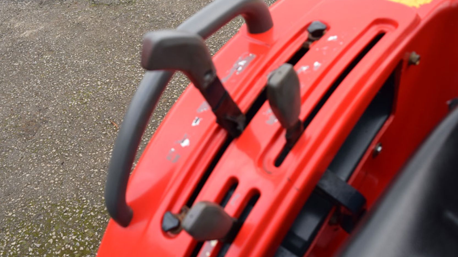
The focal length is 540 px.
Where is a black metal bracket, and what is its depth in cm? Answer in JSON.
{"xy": [341, 193], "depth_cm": 63.9}
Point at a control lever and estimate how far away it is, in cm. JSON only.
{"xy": [195, 70], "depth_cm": 57.5}
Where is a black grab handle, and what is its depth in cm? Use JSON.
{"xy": [159, 85], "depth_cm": 63.4}
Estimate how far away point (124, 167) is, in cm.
64.2
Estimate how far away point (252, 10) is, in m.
0.710
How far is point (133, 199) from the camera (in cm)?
70.6
